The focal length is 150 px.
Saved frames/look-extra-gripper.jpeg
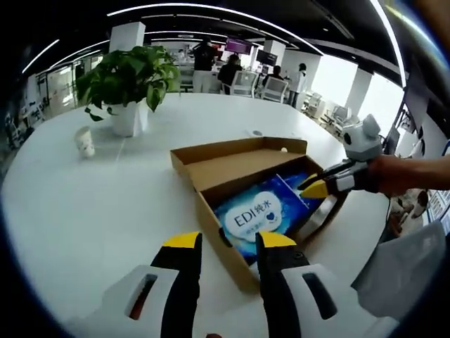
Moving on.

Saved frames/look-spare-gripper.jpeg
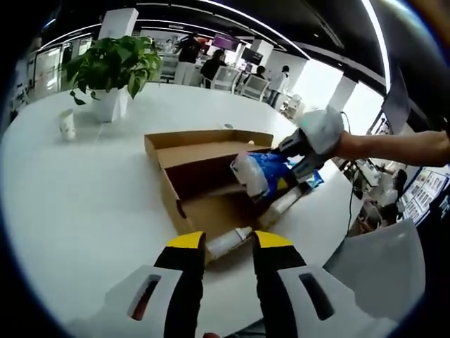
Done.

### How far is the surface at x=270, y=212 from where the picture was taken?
Somewhere near 0.281 meters.

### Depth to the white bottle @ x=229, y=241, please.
It's roughly 0.228 meters from the lens.

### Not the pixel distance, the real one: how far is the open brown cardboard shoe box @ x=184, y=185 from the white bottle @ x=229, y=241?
Roughly 0.139 meters in a straight line.

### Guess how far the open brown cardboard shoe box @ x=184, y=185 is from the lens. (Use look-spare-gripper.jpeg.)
Looks like 0.287 meters.

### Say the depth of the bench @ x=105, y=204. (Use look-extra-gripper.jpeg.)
It's about 0.228 meters away.

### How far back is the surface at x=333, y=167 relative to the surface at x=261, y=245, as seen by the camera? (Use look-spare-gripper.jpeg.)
Approximately 0.672 meters.

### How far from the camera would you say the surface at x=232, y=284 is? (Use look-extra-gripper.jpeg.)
Depth: 0.183 meters.

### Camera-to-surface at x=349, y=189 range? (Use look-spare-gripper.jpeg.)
Looks like 0.638 meters.

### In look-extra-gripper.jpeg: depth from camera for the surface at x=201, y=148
Maybe 0.354 meters.

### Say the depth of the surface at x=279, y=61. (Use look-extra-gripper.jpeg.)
It's 4.843 meters away.

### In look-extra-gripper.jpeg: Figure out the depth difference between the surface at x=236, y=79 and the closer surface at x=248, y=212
It's 2.090 meters farther away.

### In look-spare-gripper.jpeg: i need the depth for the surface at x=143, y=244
Close to 0.195 meters.

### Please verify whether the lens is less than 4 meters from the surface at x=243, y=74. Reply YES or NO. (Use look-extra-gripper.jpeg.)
YES

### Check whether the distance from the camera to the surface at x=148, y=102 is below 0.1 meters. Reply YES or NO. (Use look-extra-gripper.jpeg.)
NO

